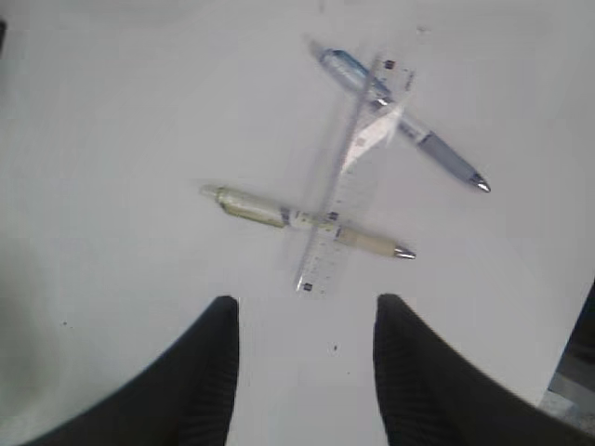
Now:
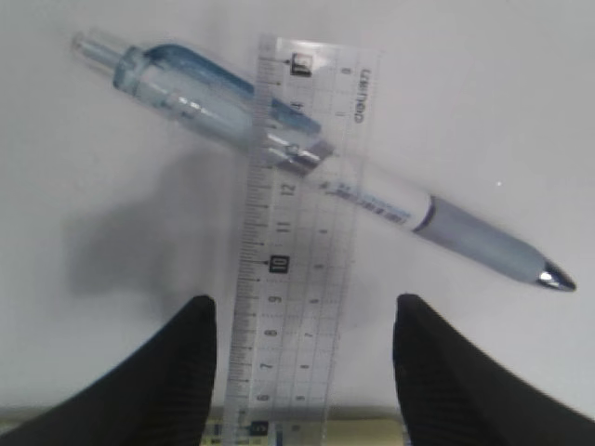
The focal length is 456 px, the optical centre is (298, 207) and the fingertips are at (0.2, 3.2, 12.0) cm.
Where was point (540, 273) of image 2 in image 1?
[471, 176]
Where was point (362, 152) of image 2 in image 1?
[404, 104]
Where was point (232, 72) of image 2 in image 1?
[362, 63]
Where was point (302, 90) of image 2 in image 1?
[386, 74]
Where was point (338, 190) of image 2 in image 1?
[391, 117]
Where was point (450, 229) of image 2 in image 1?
[433, 145]
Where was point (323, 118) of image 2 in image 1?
[391, 87]
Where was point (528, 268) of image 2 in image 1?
[466, 173]
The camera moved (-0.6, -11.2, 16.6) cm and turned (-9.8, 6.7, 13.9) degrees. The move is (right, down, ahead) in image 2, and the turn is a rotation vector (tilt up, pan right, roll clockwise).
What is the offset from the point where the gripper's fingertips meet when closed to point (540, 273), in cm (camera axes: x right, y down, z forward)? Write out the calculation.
Same point in image 1: (471, 176)
Lens distortion: small
Corrected for the turn = (471, 176) rotated by (9.8, -6.7, -13.9) degrees = (396, 64)
Shift in y = 64 − 273 = -209 px
Pixels from centre = 64 − 207 = -143 px
Depth = (focal length × move down − pixels from centre × move ahead) ÷ shift = (456 × (-11.2) − (-143) × 16.6) ÷ (-209) = (-5107.2 − (-2373.8)) ÷ (-209) = -2733.4 ÷ (-209) = 13.1 cm
Right of the camera = (x − centre x) × depth ÷ focal length = (540 − 298) × 13.1 ÷ 456 = 7.0 cm
Down from the camera = (y − centre y) × depth ÷ focal length = (273 − 207) × 13.1 ÷ 456 = 1.9 cm
Offset = (right, down, depth) − fingertips = (7.0, 1.9, 13.1) − (0.2, 3.2, 12.0) = (6.8, -1.3, 1.1) cm
Between the fingers? no
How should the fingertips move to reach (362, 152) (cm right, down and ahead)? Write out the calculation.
Same point in image 1: (404, 104)
Lens distortion: small
Corrected for the turn = (404, 104) rotated by (9.8, -6.7, -13.9) degrees = (316, 4)
Shift in y = 4 − 152 = -148 px
Pixels from centre = 4 − 207 = -203 px
Depth = (focal length × move down − pixels from centre × move ahead) ÷ shift = (456 × (-11.2) − (-203) × 16.6) ÷ (-148) = (-5107.2 − (-3369.8)) ÷ (-148) = -1737.4 ÷ (-148) = 11.7 cm
Right of the camera = (x − centre x) × depth ÷ focal length = (362 − 298) × 11.7 ÷ 456 = 1.6 cm
Down from the camera = (y − centre y) × depth ÷ focal length = (152 − 207) × 11.7 ÷ 456 = -1.4 cm
Offset = (right, down, depth) − fingertips = (1.6, -1.4, 11.7) − (0.2, 3.2, 12.0) = (1.4, -4.6, -0.3) cm
Between the fingers? no
